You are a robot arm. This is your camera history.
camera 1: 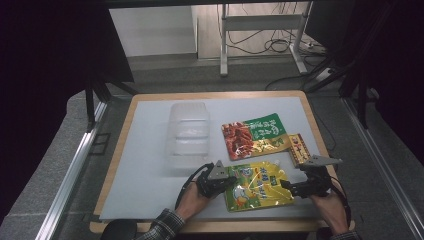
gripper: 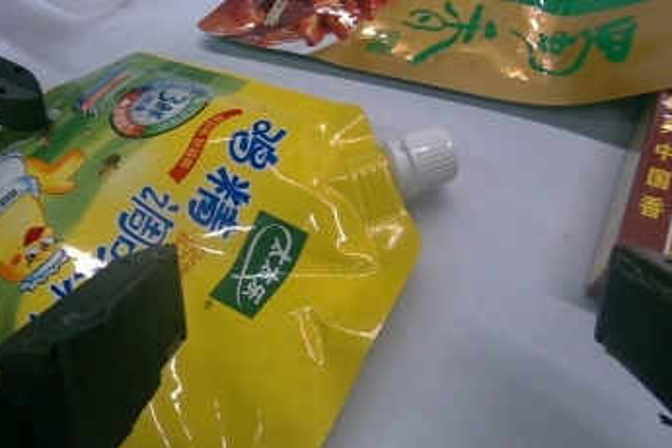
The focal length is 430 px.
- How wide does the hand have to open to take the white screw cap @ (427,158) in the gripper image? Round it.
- about 2 cm
